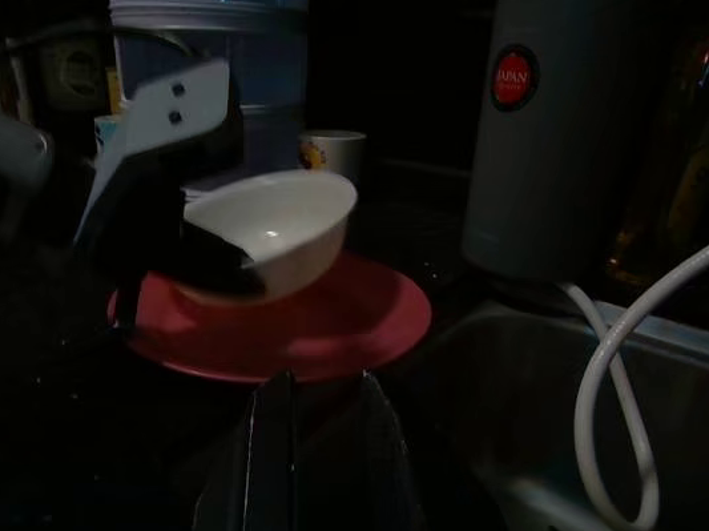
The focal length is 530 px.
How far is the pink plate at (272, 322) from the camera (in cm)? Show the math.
Real span ≈ 18.9 cm
Endpoints: (134, 337), (430, 306)
Span in pixels = sqrt((430 - 134)^2 + (337 - 306)^2) = 298 px
Depth = focal length * real span / span in pixels = 530 * 18.9 / 298 = 33.6 cm
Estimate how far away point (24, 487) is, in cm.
23.6
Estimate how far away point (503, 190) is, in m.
0.429
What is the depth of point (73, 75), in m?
0.759
